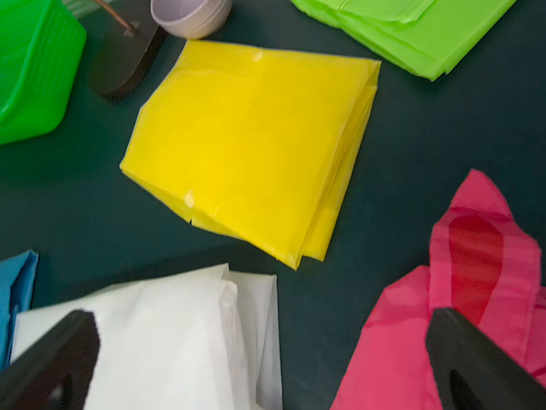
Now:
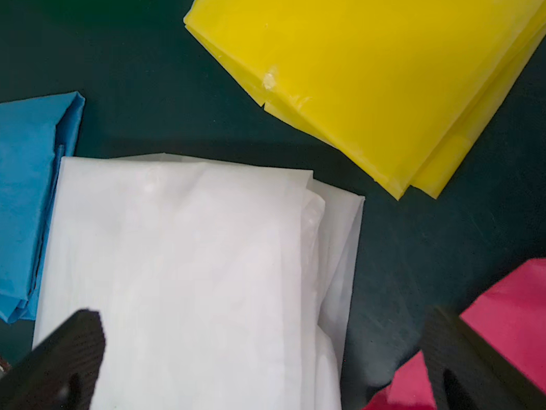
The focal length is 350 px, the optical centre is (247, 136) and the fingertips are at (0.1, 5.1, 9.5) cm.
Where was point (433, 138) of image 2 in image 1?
[308, 214]
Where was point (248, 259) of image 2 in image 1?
[184, 354]
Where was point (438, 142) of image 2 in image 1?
[312, 216]
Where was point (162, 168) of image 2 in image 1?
[108, 297]
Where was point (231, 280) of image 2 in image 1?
[173, 381]
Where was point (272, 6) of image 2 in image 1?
[184, 142]
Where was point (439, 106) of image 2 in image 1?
[307, 189]
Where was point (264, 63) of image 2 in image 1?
[184, 187]
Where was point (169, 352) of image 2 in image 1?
out of view
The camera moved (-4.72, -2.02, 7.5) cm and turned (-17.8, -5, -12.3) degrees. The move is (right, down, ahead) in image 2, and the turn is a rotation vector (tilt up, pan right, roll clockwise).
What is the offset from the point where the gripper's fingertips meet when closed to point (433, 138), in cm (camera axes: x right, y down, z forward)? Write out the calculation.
In image 1: (308, 214)
Lens distortion: small
Corrected for the turn = (308, 214) rotated by (17.8, 5, 12.3) degrees = (332, 119)
Disparity in x = 332 − 433 = -101 px
Pixels from centre = 332 − 247 = 85 px
Depth = (focal length × move right − pixels from centre × move ahead) ÷ disparity = (350 × (-4.72) − 85 × 7.5) ÷ (-101) = (-1652 − 637.5) ÷ (-101) = -2289.5 ÷ (-101) = 22.7 cm
Right of the camera = (x − centre x) × depth ÷ focal length = (433 − 247) × 22.7 ÷ 350 = 12.1 cm
Down from the camera = (y − centre y) × depth ÷ focal length = (138 − 136) × 22.7 ÷ 350 = 0.1 cm
Offset = (right, down, depth) − fingertips = (12.1, 0.1, 22.7) − (0.1, 5.1, 9.5) = (12.0, -5.0, 13.2) cm
Between the fingers? no
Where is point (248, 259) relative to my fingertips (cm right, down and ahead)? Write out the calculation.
In image 1: (184, 354)
Lens distortion: small
Corrected for the turn = (184, 354) rotated by (17.8, 5, 12.3) degrees = (193, 210)
Disparity in x = 193 − 248 = -55 px
Pixels from centre = 193 − 247 = -54 px
Depth = (focal length × move right − pixels from centre × move ahead) ÷ disparity = (350 × (-4.72) − (-54) × 7.5) ÷ (-55) = (-1652 − (-405)) ÷ (-55) = -1247 ÷ (-55) = 22.7 cm
Right of the camera ≈ 0.1 cm
Down from the camera ≈ 7.4 cm
Offset = (right, down, depth) − fingertips = (0.1, 7.4, 22.7) − (0.1, 5.1, 9.5) = (0.0, 2.3, 13.2) cm
Between the fingers? no
